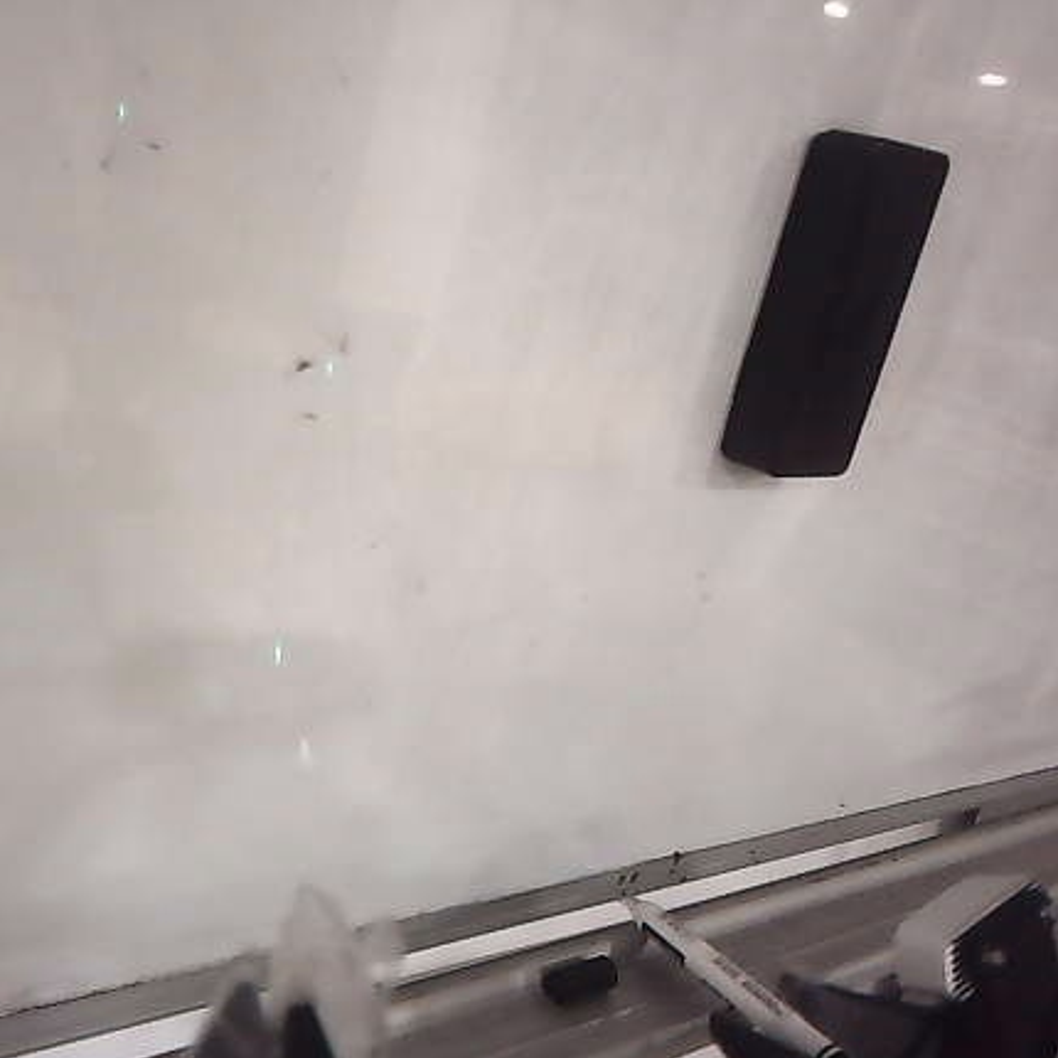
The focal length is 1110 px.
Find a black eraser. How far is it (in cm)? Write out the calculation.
Pixel: (837, 306)
Opposite edges: (781, 476), (883, 139)
Apparent size = √((883 - 781)² + (476 - 139)²) = 352 px
True size ≈ 12.3 cm
Depth = focal length × true size / apparent size = 1110 × 12.3 / 352 = 38.8 cm
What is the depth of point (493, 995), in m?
0.48
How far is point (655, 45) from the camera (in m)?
0.35
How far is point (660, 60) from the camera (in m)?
0.35
